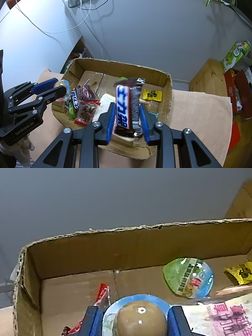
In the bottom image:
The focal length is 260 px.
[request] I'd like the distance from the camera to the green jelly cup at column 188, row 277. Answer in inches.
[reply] The z-distance from the camera to the green jelly cup at column 188, row 277 is 10 in.
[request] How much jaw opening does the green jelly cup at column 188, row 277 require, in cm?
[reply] The width of the green jelly cup at column 188, row 277 is 5 cm.
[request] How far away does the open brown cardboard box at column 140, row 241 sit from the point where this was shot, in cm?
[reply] The estimated depth of the open brown cardboard box at column 140, row 241 from the camera is 24 cm.
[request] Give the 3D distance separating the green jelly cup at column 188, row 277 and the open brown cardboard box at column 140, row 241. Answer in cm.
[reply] The estimated distance from the open brown cardboard box at column 140, row 241 to the green jelly cup at column 188, row 277 is 6 cm.
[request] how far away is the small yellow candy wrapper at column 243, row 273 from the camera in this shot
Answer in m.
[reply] The camera sees the small yellow candy wrapper at column 243, row 273 at a depth of 0.27 m.
